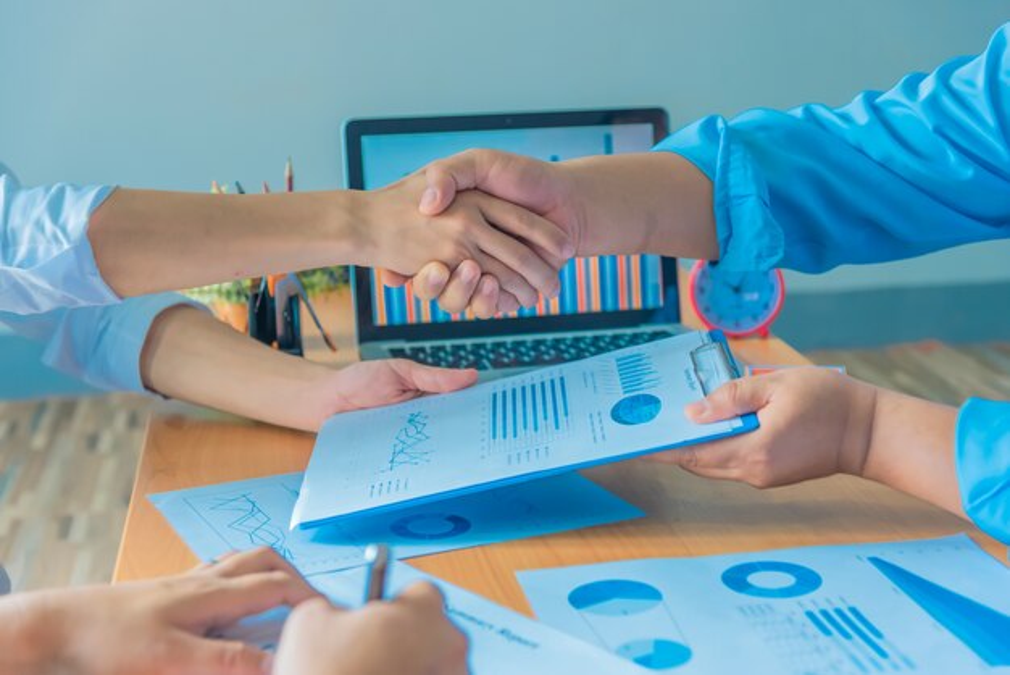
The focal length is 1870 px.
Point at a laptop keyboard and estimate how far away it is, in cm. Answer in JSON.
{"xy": [525, 349], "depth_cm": 172.7}
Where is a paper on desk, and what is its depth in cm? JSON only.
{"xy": [402, 532], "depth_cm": 128.6}
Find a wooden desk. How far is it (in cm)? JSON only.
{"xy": [489, 567], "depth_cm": 123.5}
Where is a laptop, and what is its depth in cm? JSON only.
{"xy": [586, 283], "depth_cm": 179.2}
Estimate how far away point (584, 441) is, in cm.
127.7
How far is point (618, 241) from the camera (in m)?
1.572
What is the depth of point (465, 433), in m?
1.338
